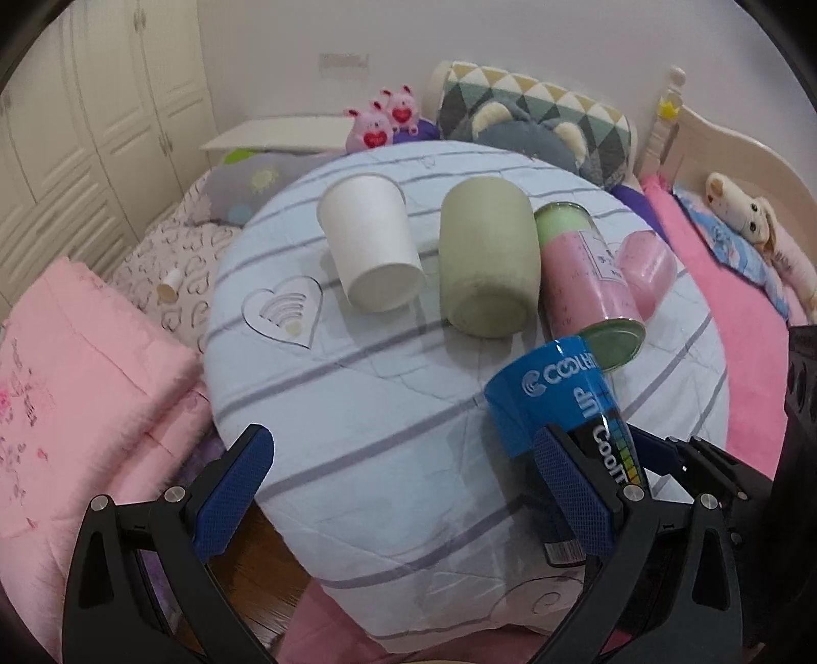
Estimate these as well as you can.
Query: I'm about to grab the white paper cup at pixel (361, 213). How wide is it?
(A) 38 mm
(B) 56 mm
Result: B
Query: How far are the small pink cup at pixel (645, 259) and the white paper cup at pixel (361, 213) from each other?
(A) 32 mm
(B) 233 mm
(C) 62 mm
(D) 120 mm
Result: B
